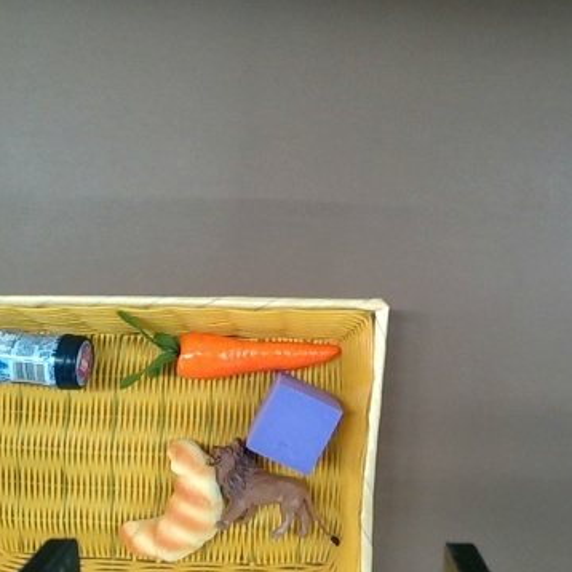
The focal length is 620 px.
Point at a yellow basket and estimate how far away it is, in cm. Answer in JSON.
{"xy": [26, 464], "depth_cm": 58.0}
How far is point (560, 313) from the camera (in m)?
0.567
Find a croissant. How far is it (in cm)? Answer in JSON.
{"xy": [171, 536], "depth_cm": 55.0}
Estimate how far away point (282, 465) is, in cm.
57.1
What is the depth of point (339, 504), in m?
0.565
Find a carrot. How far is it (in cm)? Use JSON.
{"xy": [206, 357], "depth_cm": 53.3}
